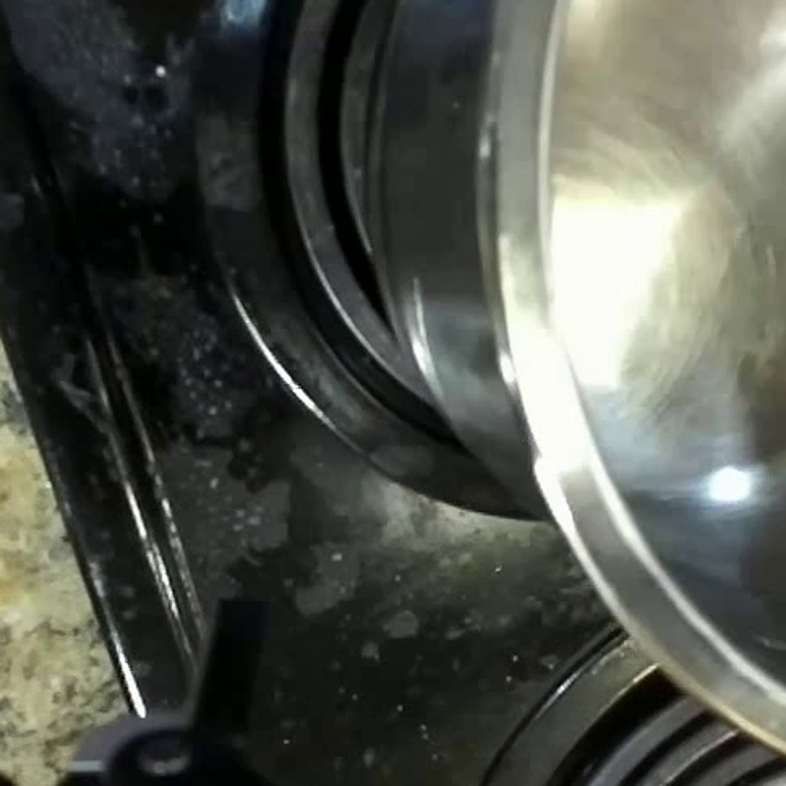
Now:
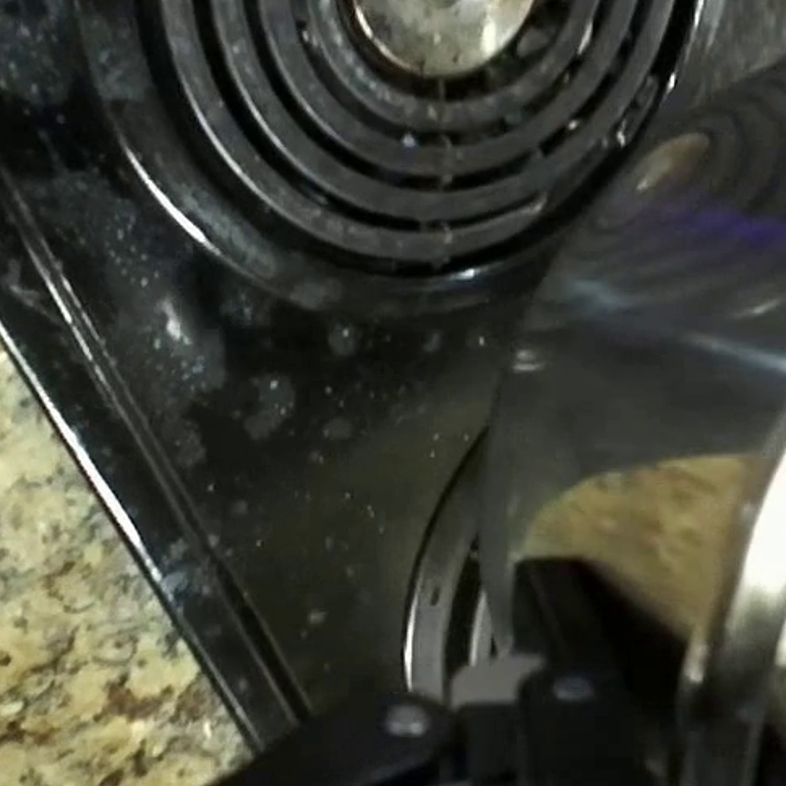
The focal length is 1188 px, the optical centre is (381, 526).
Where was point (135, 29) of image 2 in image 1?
[254, 136]
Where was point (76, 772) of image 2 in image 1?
out of view
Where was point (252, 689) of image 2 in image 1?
out of view
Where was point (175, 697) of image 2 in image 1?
out of view
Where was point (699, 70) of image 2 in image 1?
out of view
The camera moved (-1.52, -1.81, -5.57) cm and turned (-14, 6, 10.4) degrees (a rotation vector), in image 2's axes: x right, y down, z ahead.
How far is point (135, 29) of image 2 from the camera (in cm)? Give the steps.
Match in image 1: (254, 136)
Lens distortion: small
With the camera's turn undone = (254, 136) rotated by (14, -6, -10.4) degrees = (-5, -185)
Shift in y = -185 - 29 = -214 px
Pixels from centre = -185 - 526 = -711 px
Depth = (focal length * move down - pixels from centre * move ahead) / shift = (1188 * (-1.81) - (-711) * (-5.57)) / (-214) = (-2150.28 - 3960.27) / (-214) = -6110.55 / (-214) = 28.6 cm
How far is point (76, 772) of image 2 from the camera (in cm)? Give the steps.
Match in image 1: out of view, so can't triangulate
Estimated depth ≈ 43.3 cm
